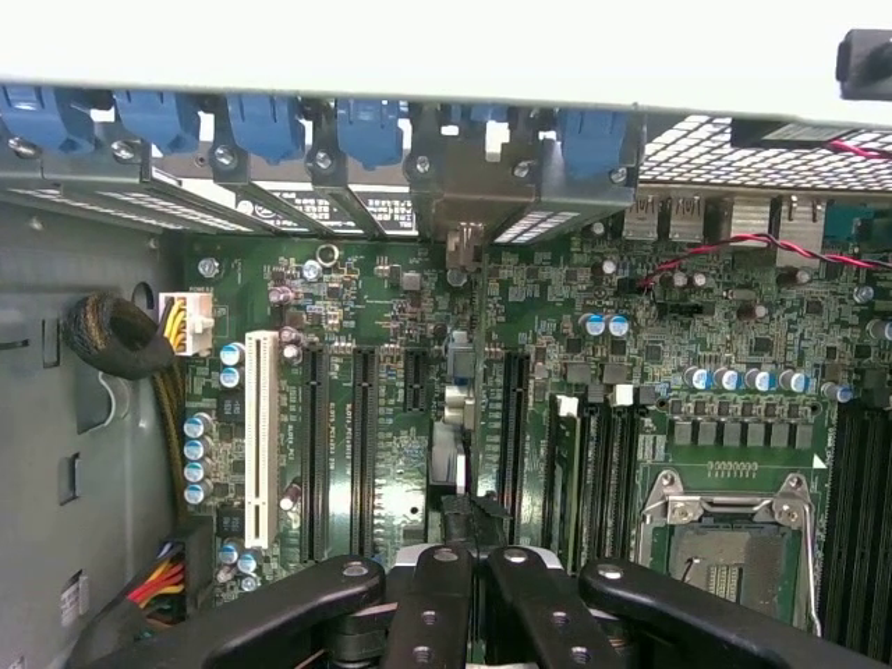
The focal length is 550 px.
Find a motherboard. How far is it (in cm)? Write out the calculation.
Position in the image: (646, 417)
Edge pixels: (187, 399), (837, 428)
Size in the image = √((837 - 187)² + (428 - 399)²) = 651 px
True size ≈ 27.4 cm
Depth = focal length · true size / size in the image = 550 · 27.4 / 651 = 23.1 cm
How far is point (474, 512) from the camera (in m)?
0.148
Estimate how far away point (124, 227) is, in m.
0.188
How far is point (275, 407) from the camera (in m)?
0.220
